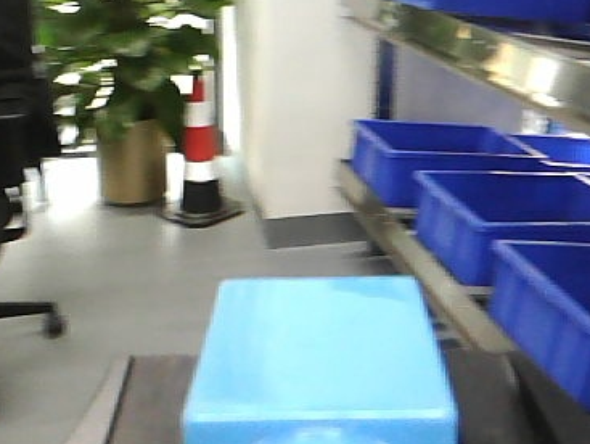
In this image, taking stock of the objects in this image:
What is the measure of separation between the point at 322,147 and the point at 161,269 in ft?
2.024

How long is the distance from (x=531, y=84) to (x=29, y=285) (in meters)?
1.620

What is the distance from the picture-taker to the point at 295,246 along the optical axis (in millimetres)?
2566

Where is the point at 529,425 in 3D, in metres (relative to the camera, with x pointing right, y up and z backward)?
(0.028, -0.024, -0.097)

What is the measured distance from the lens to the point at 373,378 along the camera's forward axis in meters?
0.094

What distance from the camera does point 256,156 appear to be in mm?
2570

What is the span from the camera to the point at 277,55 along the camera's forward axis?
90.56 inches

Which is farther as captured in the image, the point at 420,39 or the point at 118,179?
the point at 118,179

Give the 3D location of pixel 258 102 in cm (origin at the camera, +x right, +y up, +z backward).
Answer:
(-11.3, 37.0, -244.6)

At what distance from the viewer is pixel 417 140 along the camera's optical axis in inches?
88.59

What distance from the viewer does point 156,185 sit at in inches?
113.14

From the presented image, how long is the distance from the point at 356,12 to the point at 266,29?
11.98 inches

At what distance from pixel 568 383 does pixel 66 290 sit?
1514 millimetres

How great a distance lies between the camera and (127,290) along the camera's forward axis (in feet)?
7.671

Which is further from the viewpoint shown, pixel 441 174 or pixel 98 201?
pixel 98 201

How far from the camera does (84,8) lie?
2.504m

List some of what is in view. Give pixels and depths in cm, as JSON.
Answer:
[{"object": "light blue block", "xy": [325, 399], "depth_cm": 9.1}]

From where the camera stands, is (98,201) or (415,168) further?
(98,201)
